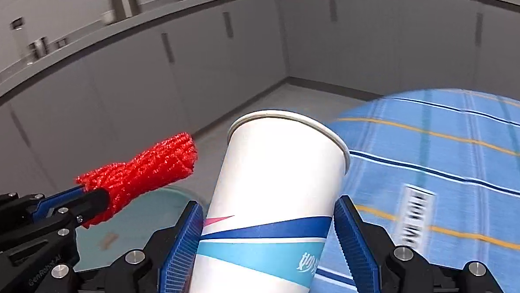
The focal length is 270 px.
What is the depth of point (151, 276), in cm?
6.7
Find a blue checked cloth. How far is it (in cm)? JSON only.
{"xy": [488, 181], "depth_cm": 23.7}
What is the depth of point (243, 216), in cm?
9.3
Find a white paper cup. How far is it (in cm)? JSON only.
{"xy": [274, 198], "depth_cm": 9.5}
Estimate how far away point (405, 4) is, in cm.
111.9
